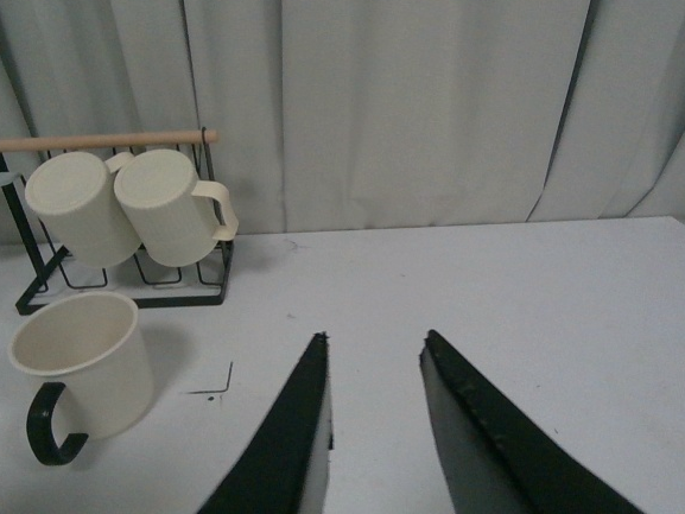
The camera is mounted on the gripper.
how far left-right is the white mug @ (x=69, y=190) relative to the hand
Answer in a sentence. Answer: It comes to 23.4 cm to the left.
in the cam frame, jaws up or down toward the cup @ (x=80, y=350)
Tell me briefly. Answer: Direction: down.
How far is it, along the gripper's heading, from the fingertips to the white mug @ (x=69, y=190)? Tell me briefly. Answer: Around 31.4 cm forward.
How far is the cup @ (x=80, y=350) displaced sideways from the gripper fingers? Tell me briefly. Answer: Close to 21.8 cm to the left.
What is the projected distance from the fingertips to the cup @ (x=80, y=350) along the approach direction? Tell me briefly. Answer: 23.2 cm ahead.
